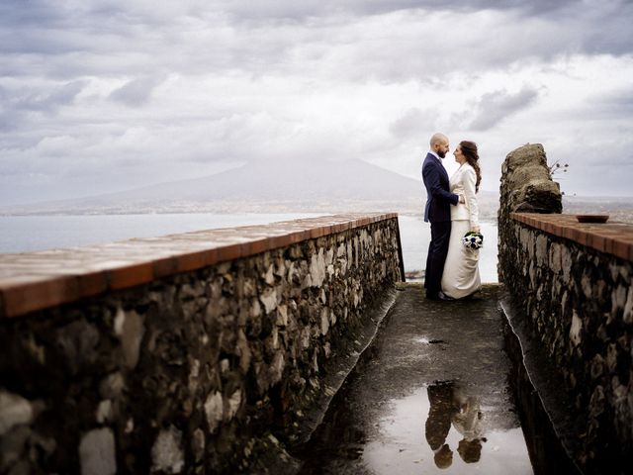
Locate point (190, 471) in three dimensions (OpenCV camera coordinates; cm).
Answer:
(-57, 105, 298)

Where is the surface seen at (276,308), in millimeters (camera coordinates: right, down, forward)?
(-258, 456, 4281)

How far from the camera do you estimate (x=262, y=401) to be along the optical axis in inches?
155

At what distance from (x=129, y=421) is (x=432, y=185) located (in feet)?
23.6

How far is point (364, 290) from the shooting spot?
26.5 feet

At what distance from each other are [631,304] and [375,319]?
499cm

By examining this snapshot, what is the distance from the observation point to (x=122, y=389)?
8.23 ft

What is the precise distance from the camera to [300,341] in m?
4.80

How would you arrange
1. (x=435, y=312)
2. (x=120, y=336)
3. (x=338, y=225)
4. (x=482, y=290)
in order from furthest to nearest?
(x=482, y=290) → (x=435, y=312) → (x=338, y=225) → (x=120, y=336)

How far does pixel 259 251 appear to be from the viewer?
3.94m

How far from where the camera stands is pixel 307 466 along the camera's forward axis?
12.7 ft

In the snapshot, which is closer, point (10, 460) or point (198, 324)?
point (10, 460)

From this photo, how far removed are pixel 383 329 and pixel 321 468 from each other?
12.9ft

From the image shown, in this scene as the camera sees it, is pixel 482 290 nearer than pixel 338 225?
No

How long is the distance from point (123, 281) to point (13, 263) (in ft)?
1.80

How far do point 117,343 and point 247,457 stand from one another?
142cm

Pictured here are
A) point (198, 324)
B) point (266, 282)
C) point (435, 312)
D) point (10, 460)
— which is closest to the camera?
point (10, 460)

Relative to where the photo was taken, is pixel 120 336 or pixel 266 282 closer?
pixel 120 336

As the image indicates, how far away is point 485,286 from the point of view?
418 inches

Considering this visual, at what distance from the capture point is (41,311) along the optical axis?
2.12m

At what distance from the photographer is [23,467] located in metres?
2.00

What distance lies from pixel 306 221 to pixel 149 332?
4.39 meters

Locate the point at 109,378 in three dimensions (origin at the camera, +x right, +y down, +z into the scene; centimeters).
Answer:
(-76, 52, 244)
